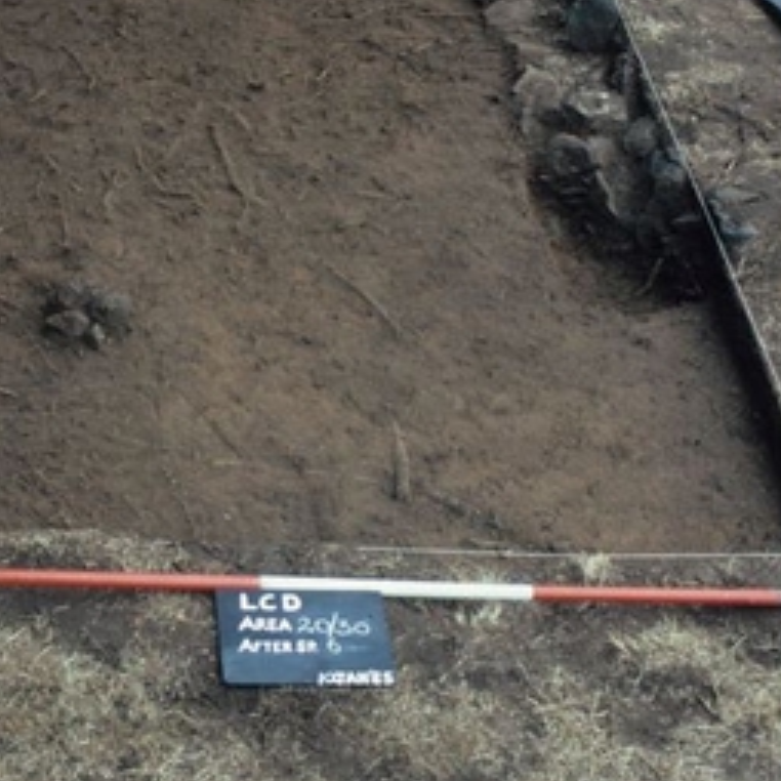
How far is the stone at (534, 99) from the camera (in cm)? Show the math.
Endpoints: (530, 64), (530, 131)
Actual size: about 25.2 cm
Size in the image = 131 - 64 = 67 px
Focal length: about 1490 px
Depth = focal length * actual size / size in the image = 1490 * 25.2 / 67 = 560.4 cm
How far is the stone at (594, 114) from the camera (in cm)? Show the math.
Endpoints: (564, 111), (624, 111)
Actual size: about 22.1 cm
Size in the image = 624 - 564 = 60 px
Depth = focal length * actual size / size in the image = 1490 * 22.1 / 60 = 548.8 cm
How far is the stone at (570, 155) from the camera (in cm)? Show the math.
Endpoints: (569, 132), (569, 186)
Actual size: about 19.5 cm
Size in the image = 186 - 132 = 54 px
Depth = focal length * actual size / size in the image = 1490 * 19.5 / 54 = 538.1 cm
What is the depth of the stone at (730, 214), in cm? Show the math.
Endpoints: (713, 189), (744, 245)
Actual size: about 20.9 cm
Size in the image = sqrt((744 - 713)^2 + (245 - 189)^2) = 64 px
Depth = focal length * actual size / size in the image = 1490 * 20.9 / 64 = 486.6 cm
